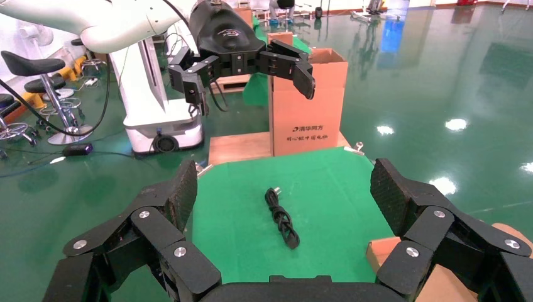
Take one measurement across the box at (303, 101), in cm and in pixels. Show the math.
Actual size ≈ 40.0 cm
Opposite edges: (269, 102), (342, 100)
Size in the image = √((342 - 269)² + (102 - 100)²) = 73 px
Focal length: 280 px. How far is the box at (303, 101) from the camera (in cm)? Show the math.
Depth = focal length × actual size / size in the image = 280 × 40.0 / 73 = 153.4 cm
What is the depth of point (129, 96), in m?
2.06
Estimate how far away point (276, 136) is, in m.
1.64
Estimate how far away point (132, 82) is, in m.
2.01
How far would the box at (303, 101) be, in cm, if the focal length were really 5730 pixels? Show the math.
Depth = focal length × actual size / size in the image = 5730 × 40.0 / 73 = 3139.7 cm
